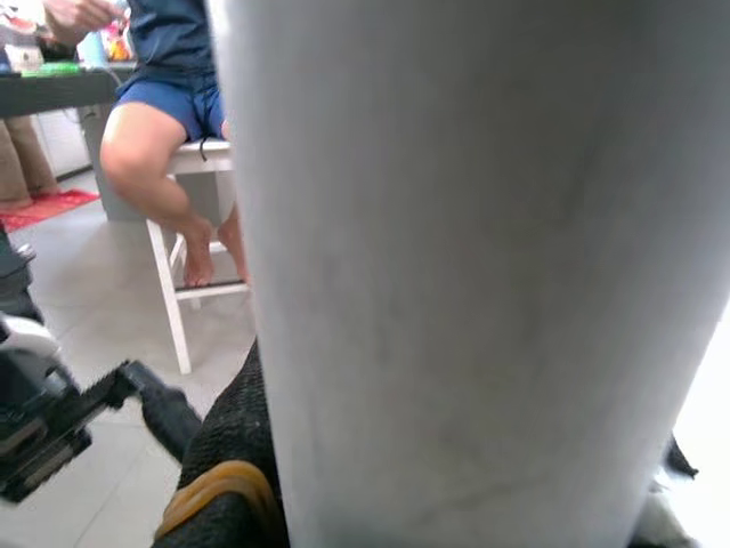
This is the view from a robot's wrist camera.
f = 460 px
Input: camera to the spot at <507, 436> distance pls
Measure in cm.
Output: about 5 cm
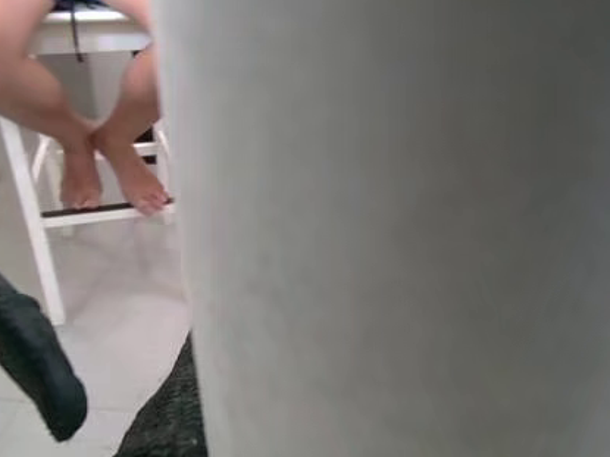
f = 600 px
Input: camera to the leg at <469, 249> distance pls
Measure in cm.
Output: about 5 cm
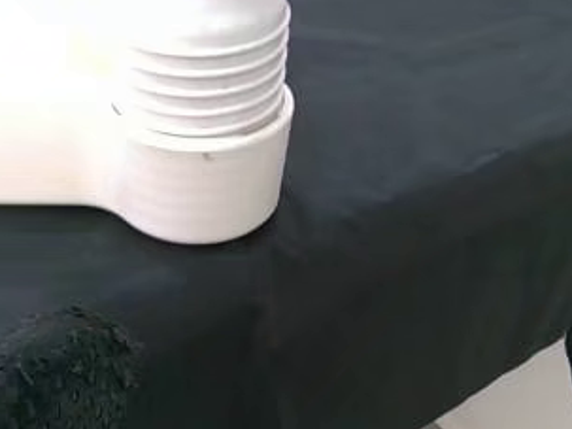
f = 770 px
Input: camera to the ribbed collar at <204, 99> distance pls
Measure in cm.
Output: about 25 cm
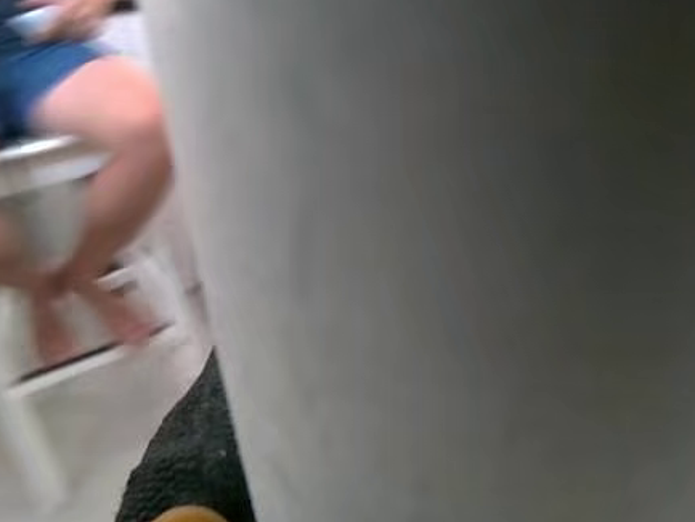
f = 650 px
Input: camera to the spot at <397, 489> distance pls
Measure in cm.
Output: about 6 cm
